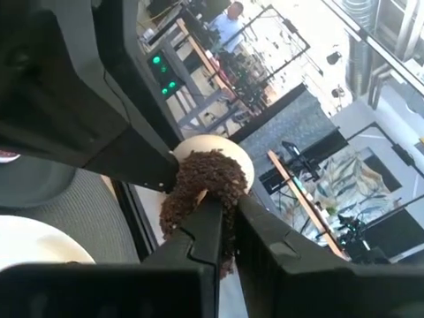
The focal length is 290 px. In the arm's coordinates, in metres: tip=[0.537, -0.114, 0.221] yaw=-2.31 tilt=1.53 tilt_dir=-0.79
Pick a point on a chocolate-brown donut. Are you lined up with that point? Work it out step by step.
Chocolate-brown donut: pixel (206, 187)
Going straight down, the gripper lands at: (222, 208)
Offset right in the image ~ -0.011 m
Offset up in the image ~ 0.001 m
Image right, in the arm's axes = (cos(yaw), sin(yaw)) = (cos(-2.31), sin(-2.31)) = (-0.674, -0.739)
Image up, in the arm's axes = (-sin(yaw), cos(yaw)) = (0.739, -0.674)
Move = offset right * image right + offset up * image up = -0.011 * (-0.674, -0.739) + 0.001 * (0.739, -0.674) = (0.008, 0.007) m
New position = tip + move = (0.537, -0.114) + (0.008, 0.007) = (0.545, -0.107) m
Distance to move = sqrt(0.008**2 + 0.007**2) = 0.011 m
Lined up (within 0.02 m)? 0.011 < 0.02, so yes
